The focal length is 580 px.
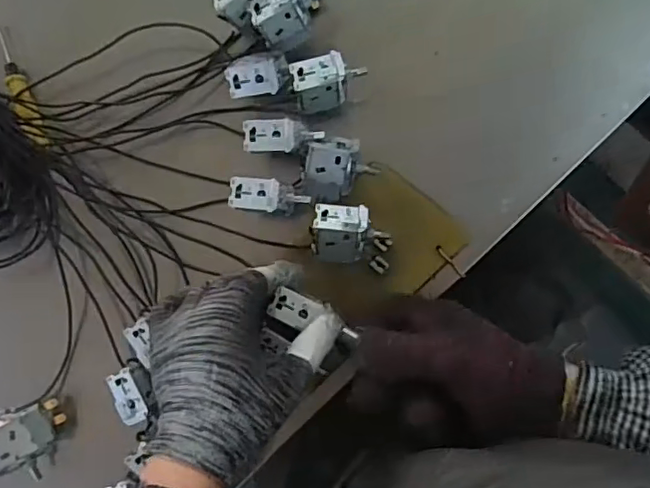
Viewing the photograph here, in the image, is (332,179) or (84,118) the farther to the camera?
(84,118)

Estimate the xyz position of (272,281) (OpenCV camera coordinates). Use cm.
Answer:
(-3.6, 2.6, 40.4)

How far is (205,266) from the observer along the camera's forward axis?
18.97 inches

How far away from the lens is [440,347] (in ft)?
1.21

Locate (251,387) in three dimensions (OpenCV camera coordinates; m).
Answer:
(-0.044, 0.086, 0.350)

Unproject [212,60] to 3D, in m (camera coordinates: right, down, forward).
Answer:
(-0.094, -0.153, 0.486)

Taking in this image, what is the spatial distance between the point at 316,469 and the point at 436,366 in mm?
175

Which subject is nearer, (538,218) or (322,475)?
(322,475)

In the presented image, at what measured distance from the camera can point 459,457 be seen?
1.076 feet

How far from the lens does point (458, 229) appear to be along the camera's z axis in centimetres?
45.7

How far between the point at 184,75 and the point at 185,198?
10.4cm

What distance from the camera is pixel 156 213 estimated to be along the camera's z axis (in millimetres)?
479

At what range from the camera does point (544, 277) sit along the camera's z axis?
0.56m

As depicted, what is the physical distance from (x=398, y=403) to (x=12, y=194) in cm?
35.1

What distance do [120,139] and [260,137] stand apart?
5.68 inches

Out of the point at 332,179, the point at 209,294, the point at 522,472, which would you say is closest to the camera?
the point at 522,472

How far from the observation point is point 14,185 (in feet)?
1.57

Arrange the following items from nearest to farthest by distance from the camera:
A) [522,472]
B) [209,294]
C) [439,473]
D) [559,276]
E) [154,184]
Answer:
[522,472] < [439,473] < [209,294] < [154,184] < [559,276]

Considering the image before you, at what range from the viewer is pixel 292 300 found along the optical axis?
15.94 inches

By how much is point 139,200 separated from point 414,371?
0.864 feet

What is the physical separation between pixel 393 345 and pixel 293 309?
0.243 ft

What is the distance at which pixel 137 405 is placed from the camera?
0.41 m

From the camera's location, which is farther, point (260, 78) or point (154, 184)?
point (154, 184)
